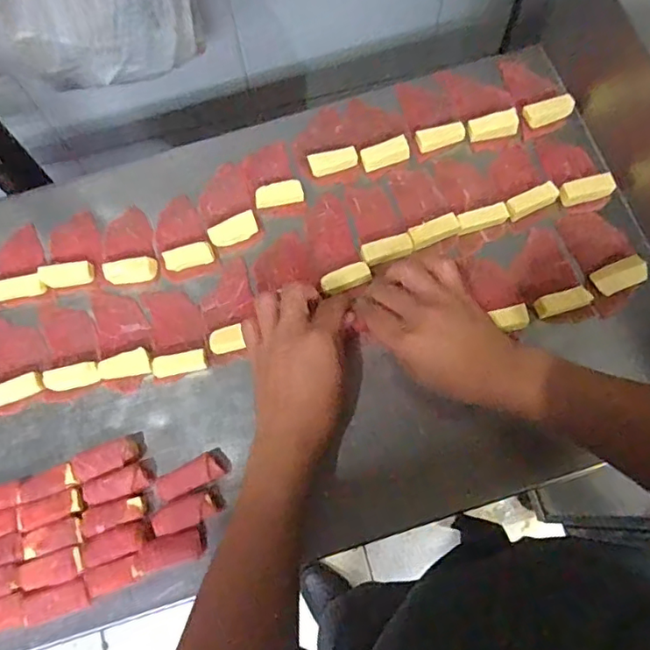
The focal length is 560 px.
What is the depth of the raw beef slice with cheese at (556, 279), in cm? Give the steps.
Endpoints: (531, 229), (579, 309)
Actual size ≈ 8.6 cm
Size in the image = √((579 - 531)² + (309 - 229)²) = 93 px
Depth = focal length × actual size / size in the image = 560 × 8.6 / 93 = 51.8 cm
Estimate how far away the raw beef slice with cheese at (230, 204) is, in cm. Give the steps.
Endpoints: (221, 166), (245, 242)
Actual size ≈ 7.9 cm
Size in the image = √((245 - 221)² + (242 - 166)²) = 80 px
Depth = focal length × actual size / size in the image = 560 × 7.9 / 80 = 55.3 cm
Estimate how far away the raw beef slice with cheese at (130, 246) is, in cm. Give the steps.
Endpoints: (132, 207), (132, 283)
Actual size ≈ 7.4 cm
Size in the image = 283 - 207 = 76 px
Depth = focal length × actual size / size in the image = 560 × 7.4 / 76 = 54.5 cm
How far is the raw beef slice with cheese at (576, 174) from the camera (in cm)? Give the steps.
Endpoints: (536, 144), (615, 190)
Actual size ≈ 8.9 cm
Size in the image = √((615 - 536)² + (190 - 144)²) = 91 px
Depth = focal length × actual size / size in the image = 560 × 8.9 / 91 = 54.8 cm
